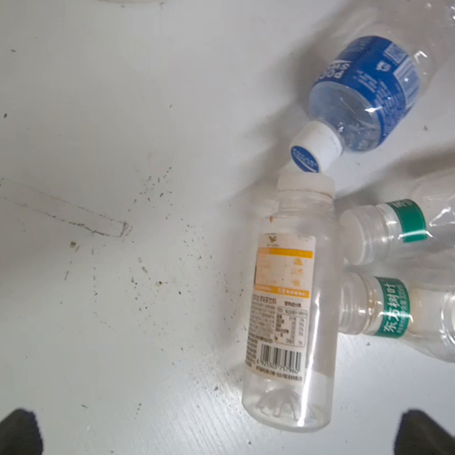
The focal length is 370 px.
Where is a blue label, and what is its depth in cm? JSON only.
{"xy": [371, 67], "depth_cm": 23.7}
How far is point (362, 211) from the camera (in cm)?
26.1
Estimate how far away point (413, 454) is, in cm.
8.7
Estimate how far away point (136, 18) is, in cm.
26.9
